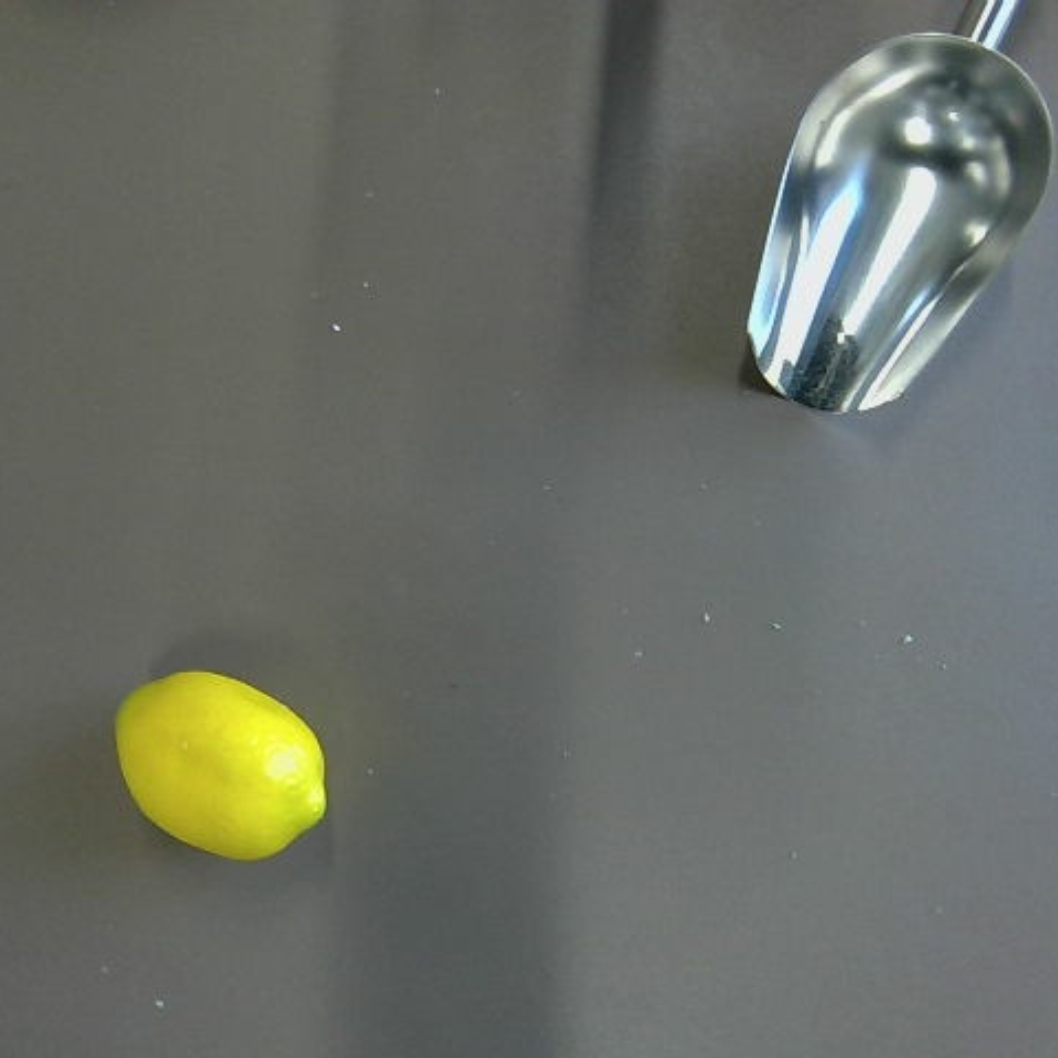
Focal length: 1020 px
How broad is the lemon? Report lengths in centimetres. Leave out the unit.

6.0

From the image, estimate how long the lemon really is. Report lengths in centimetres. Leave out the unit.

8.8

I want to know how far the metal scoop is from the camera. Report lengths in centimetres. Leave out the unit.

39.6

